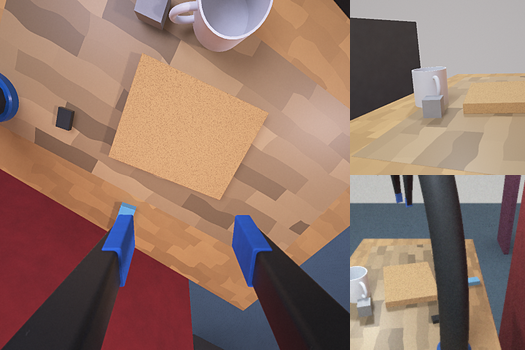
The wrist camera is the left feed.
Is the cube at pixel (152, 12) nearer to the point the photo was taken from than the box at pixel (184, 129)? Answer yes or no. yes
Find out if the mug at pixel (222, 20) is farther than 20 cm from the camera
Answer yes or no. yes
What's the depth of the block at pixel (64, 118) in this frame in cm? Tell me briefly. 38.5 cm or so.
For this image, determine the depth of the surface at (55, 129). Answer in cm. Answer in a sentence. Its depth is about 40.5 cm.
The surface at (222, 69) — depth in cm? Answer in a sentence. It's roughly 36.8 cm from the lens.
Looking at this photo, what's the depth of the surface at (213, 319) in cm? Tell me briefly. Depth: 197.6 cm.
Which of the surface at (336, 145) or the surface at (283, 55) is the shorter distance from the camera? Answer in a sentence. The surface at (283, 55) is nearer.
